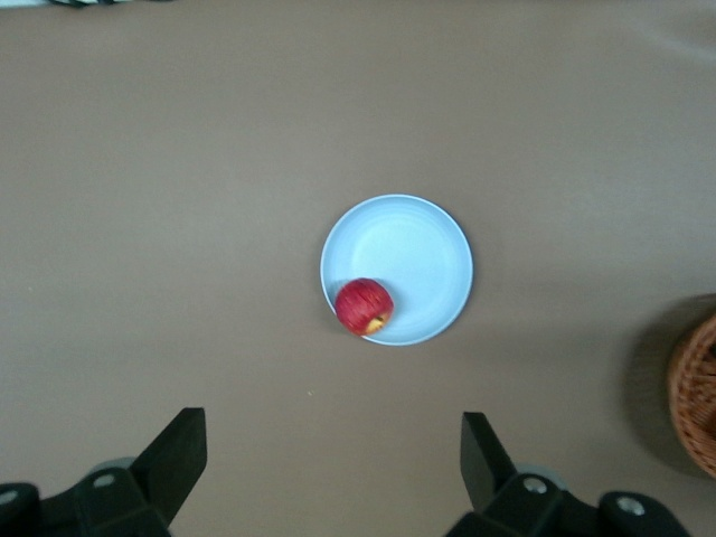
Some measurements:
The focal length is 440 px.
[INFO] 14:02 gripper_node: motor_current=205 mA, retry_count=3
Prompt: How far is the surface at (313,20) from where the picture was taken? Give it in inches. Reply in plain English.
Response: 23.2 inches, roughly.

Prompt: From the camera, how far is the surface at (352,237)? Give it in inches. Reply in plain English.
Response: About 23.3 inches from the camera.

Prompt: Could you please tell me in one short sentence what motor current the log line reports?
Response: The log line reports a motor current of 205 mA.

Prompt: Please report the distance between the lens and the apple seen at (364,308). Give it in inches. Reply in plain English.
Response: Estimated at 21.0 inches.

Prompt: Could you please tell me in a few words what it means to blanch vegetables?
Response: Boiling briefly, then cooling in iced water

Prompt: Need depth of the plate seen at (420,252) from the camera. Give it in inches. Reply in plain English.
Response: Roughly 23.1 inches from the viewpoint.

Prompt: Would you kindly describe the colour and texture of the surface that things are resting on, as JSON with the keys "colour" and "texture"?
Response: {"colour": "greyish beige", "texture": "smooth"}

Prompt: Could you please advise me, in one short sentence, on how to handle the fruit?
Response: Please grip it gently so that it doesn't bruise.

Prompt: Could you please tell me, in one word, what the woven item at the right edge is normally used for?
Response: Storage

